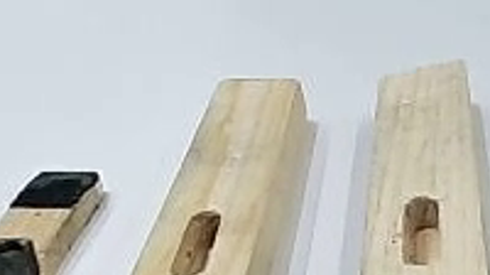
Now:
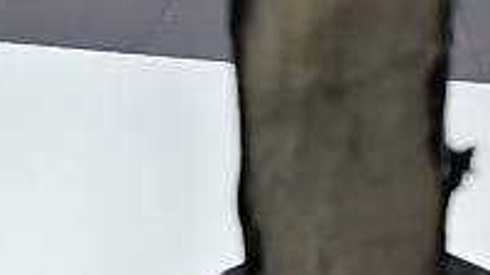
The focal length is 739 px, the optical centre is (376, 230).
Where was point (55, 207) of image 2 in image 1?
[92, 39]
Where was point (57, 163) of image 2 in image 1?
[96, 17]
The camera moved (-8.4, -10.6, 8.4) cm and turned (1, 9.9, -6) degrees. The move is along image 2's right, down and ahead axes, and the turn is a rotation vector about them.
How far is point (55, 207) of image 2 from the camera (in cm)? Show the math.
Same point in image 1: (92, 39)
Lens distortion: small
With the camera's turn undone = (92, 39) rotated by (-1, -9.9, 6) degrees = (-41, -1)
Disparity in y = -1 − 207 = -208 px
Pixels from centre = -1 − 230 = -231 px
Depth = (focal length × move down − pixels from centre × move ahead) / disparity = (739 × (-10.6) − (-231) × 8.4) / (-208) = (-7833.4 − (-1940.4)) / (-208) = -5893 / (-208) = 28.3 cm
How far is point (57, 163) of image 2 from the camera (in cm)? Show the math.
Same point in image 1: (96, 17)
Lens distortion: small
With the camera's turn undone = (96, 17) rotated by (-1, -9.9, 6) degrees = (-33, -23)
Disparity in y = -23 − 163 = -186 px
Pixels from centre = -23 − 230 = -253 px
Depth = (focal length × move down − pixels from centre × move ahead) / disparity = (739 × (-10.6) − (-253) × 8.4) / (-186) = (-7833.4 − (-2125.2)) / (-186) = -5708.2 / (-186) = 30.7 cm
